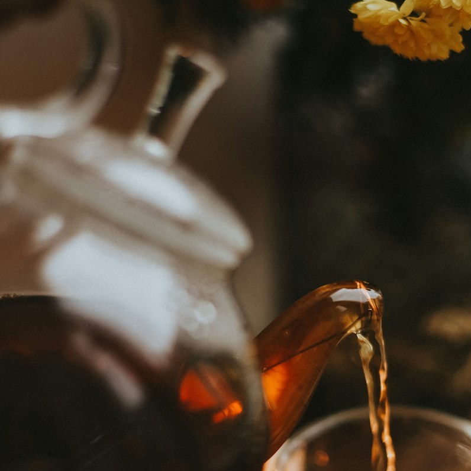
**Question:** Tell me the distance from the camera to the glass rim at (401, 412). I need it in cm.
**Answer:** 40.6 cm

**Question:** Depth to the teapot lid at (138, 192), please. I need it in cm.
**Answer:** 36.7 cm

